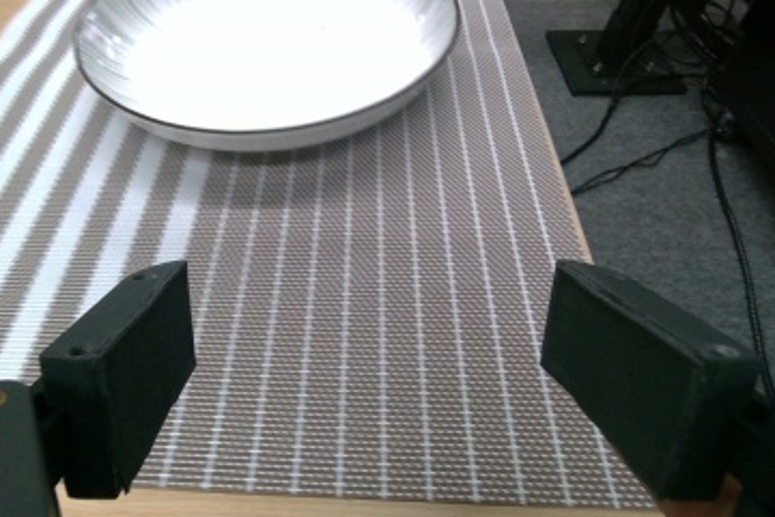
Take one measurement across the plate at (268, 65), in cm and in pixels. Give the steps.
Physical span ≈ 14.4 cm
Edge pixels: (85, 76), (427, 76)
Apparent span = 427 − 85 = 342 px
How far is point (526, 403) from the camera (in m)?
0.145
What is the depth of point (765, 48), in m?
1.003
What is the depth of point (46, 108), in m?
0.239
